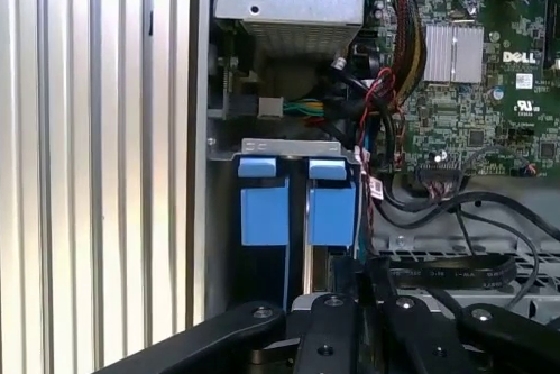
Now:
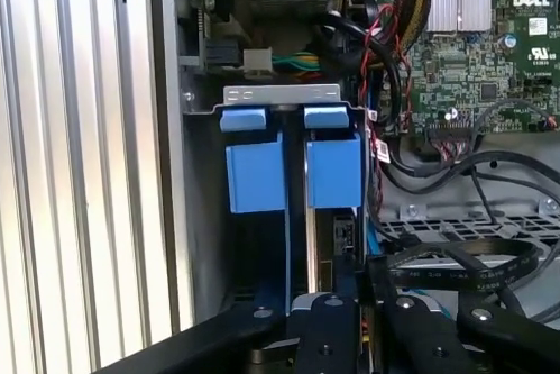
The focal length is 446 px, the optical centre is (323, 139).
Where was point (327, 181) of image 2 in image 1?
[324, 222]
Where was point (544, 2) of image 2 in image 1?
[531, 60]
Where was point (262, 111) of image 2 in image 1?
[273, 161]
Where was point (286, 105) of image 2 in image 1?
[294, 155]
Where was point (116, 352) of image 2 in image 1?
[119, 356]
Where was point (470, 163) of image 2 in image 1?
[456, 202]
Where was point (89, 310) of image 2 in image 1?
[97, 316]
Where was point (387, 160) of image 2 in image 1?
[380, 196]
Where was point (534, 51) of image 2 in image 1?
[520, 103]
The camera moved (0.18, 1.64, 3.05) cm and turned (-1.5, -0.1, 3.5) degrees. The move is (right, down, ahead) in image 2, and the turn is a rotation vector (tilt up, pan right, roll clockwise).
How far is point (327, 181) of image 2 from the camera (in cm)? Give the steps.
Same point in image 1: (324, 222)
Lens distortion: small
Corrected for the turn = (324, 222) rotated by (1.5, 0.1, -3.5) degrees = (329, 210)
Parallax in y = 210 - 181 = 29 px
Pixels from centre = 210 - 139 = 71 px
Depth = (focal length · move down - pixels from centre · move ahead) / parallax = (446 · 1.64 - 71 · 3.05) / 29 = (731.44 - 216.55) / 29 = 514.89 / 29 = 17.8 cm
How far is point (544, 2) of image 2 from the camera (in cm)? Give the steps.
Same point in image 1: (531, 60)
Lens distortion: small
Corrected for the turn = (531, 60) rotated by (1.5, 0.1, -3.5) degrees = (527, 35)
Parallax in y = 35 - 2 = 33 px
Pixels from centre = 35 - 139 = -104 px
Depth = (focal length · move down - pixels from centre · move ahead) / parallax = (446 · 1.64 - (-104) · 3.05) / 33 = (731.44 - (-317.2)) / 33 = 1048.64 / 33 = 31.8 cm
